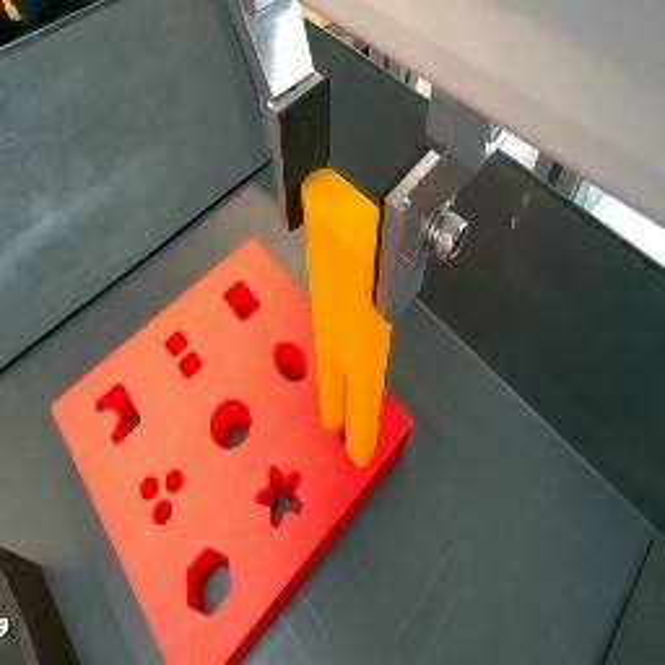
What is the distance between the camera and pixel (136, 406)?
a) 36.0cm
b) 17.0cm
a
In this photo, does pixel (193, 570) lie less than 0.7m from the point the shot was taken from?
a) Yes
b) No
a
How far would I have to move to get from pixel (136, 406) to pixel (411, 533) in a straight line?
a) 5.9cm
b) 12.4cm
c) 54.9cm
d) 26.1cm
d
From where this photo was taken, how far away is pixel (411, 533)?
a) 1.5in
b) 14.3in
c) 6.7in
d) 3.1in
b
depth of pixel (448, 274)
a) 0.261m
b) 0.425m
b
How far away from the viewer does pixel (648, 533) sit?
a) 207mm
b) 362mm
b
